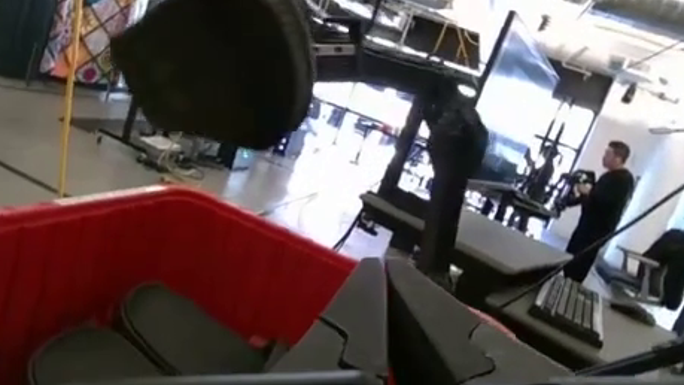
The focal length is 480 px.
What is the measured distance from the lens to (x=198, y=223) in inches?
23.00

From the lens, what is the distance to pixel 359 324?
73 mm

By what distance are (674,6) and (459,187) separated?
4077 millimetres

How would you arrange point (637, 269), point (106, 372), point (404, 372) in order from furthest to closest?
point (637, 269), point (106, 372), point (404, 372)

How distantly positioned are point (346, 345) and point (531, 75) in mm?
1439

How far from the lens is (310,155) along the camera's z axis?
5.53 m

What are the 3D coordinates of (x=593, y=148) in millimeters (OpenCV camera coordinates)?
(2695, -471, 5142)

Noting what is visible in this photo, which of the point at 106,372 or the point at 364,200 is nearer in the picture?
the point at 106,372

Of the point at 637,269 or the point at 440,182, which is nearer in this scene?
the point at 440,182

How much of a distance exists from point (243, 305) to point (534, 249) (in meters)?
1.04

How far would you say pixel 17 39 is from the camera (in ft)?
15.95

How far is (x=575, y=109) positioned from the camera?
5.25 m

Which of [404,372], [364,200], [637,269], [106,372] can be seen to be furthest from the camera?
[637,269]

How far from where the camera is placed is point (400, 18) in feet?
18.10

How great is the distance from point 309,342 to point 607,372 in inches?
29.21

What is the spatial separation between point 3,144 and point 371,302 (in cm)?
411.2

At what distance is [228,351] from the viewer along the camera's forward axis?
1.504 ft

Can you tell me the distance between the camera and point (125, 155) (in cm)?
407.3

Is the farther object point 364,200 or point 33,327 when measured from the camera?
point 364,200

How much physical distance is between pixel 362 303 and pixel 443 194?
625mm

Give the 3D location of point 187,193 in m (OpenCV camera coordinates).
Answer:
(-0.188, 0.001, 0.584)

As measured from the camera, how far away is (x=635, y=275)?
404.5 centimetres

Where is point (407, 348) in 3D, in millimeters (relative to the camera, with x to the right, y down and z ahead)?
(11, 27, 84)
